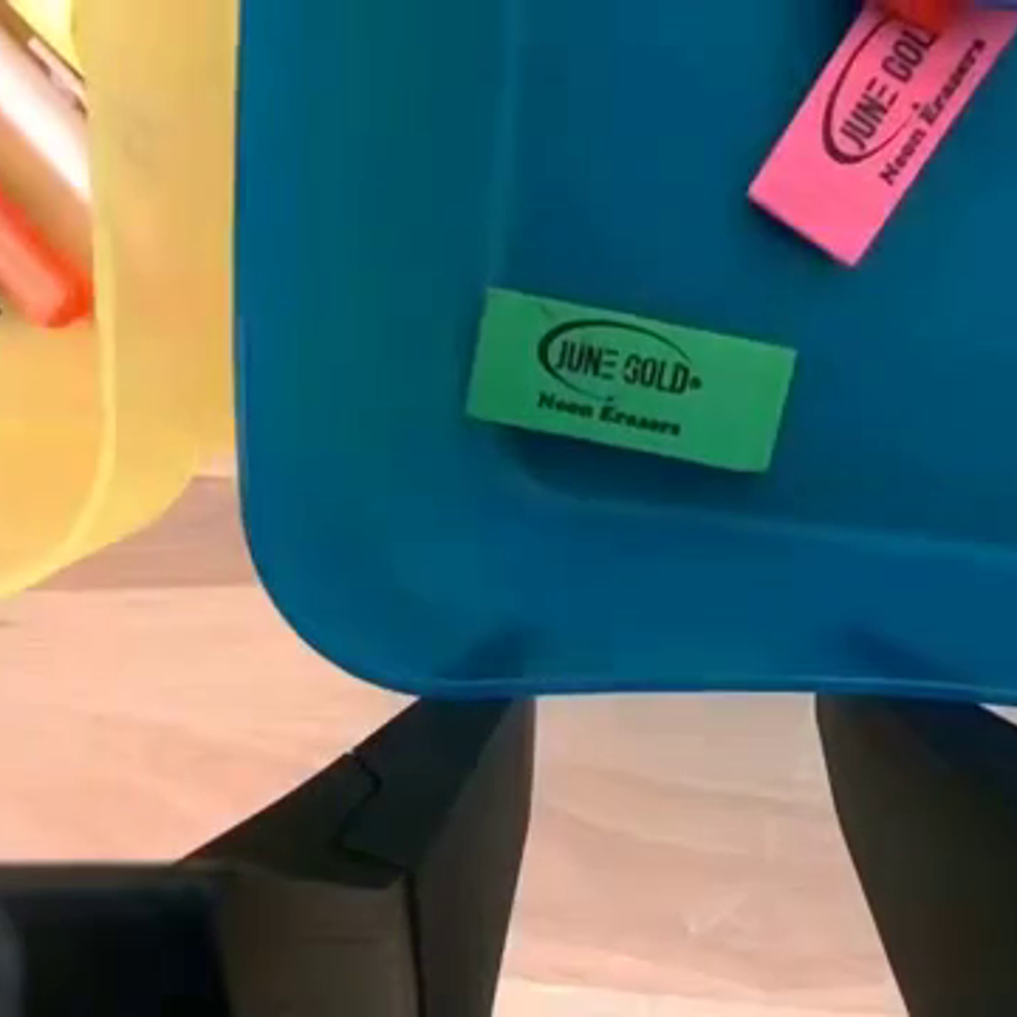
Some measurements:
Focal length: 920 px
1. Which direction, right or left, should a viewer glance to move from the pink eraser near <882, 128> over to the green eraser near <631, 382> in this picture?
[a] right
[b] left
b
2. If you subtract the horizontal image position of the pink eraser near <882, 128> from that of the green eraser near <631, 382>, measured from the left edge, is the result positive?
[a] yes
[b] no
b
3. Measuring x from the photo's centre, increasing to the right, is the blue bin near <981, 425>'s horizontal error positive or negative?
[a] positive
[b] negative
a
